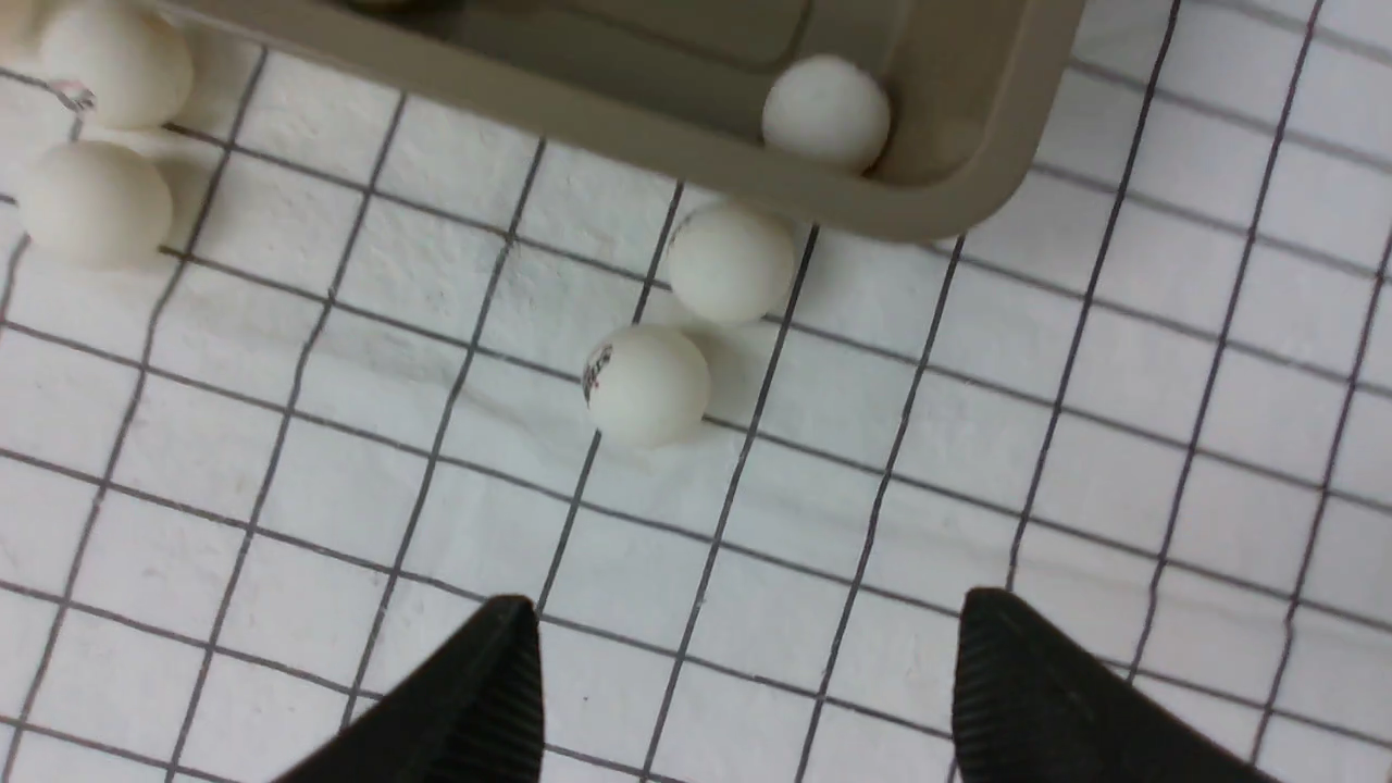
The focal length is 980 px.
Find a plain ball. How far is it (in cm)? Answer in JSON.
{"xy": [829, 101], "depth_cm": 29.8}
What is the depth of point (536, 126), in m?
0.240
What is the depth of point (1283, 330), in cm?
34.0
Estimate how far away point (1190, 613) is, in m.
0.331
